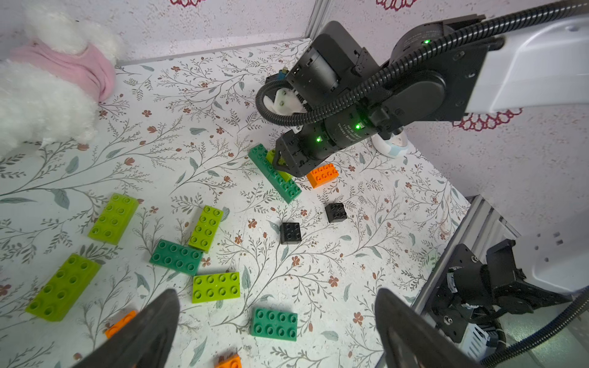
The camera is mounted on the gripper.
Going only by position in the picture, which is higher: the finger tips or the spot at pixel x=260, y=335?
The finger tips
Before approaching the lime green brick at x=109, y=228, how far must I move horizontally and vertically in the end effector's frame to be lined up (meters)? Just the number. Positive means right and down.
[-0.237, 0.095]
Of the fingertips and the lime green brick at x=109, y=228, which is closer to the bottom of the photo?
The fingertips
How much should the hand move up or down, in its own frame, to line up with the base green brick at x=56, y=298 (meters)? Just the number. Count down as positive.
0.132
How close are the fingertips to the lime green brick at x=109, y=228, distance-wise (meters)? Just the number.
0.305
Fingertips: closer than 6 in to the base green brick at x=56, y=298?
No
